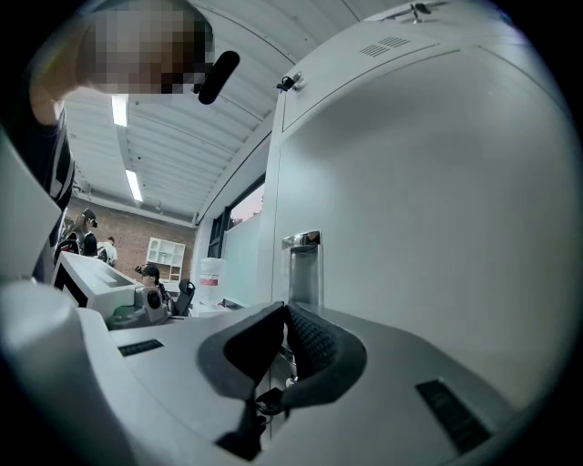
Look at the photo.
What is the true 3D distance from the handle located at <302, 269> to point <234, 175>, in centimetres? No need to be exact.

220 centimetres.

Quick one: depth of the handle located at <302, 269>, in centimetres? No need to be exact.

11 centimetres.

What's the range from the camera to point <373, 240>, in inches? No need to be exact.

3 inches.

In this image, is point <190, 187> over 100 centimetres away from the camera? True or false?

True.

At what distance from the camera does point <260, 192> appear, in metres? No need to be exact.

1.96 metres.

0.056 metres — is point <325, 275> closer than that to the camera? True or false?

False.

